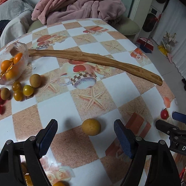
<question>Looking at the picture, what's the actual width of the round yellow-brown fruit located at (91, 127) in cm?</question>
<answer>2.7</answer>
<question>depth of the round yellow-brown fruit located at (91, 127)
I need it in cm.</question>
<answer>11.7</answer>
